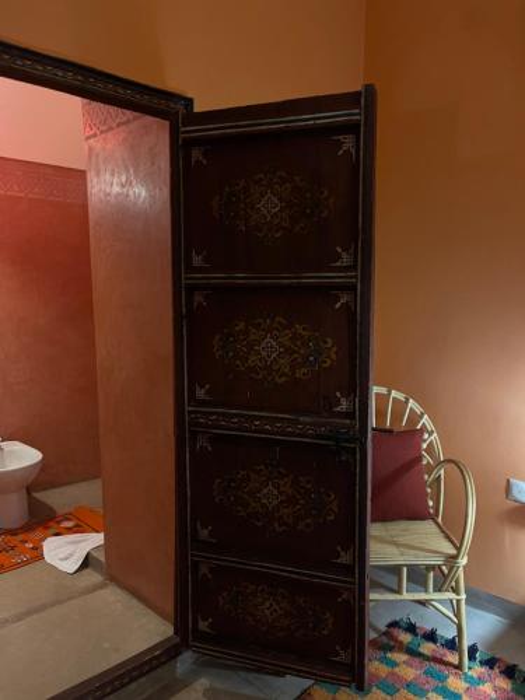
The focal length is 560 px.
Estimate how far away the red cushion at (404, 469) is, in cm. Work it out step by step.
Edges: (401, 430), (400, 520)
True size: about 36.5 cm
Apparent size = sqrt((401 - 400)^2 + (520 - 430)^2) = 90 px
Distance = focal length * true size / apparent size = 560 * 36.5 / 90 = 227.1 cm
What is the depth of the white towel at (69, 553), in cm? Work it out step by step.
Edges: (42, 549), (103, 543)
True size: about 32.4 cm
Apparent size = sqrt((103 - 42)^2 + (549 - 543)^2) = 61 px
Distance = focal length * true size / apparent size = 560 * 32.4 / 61 = 297.4 cm
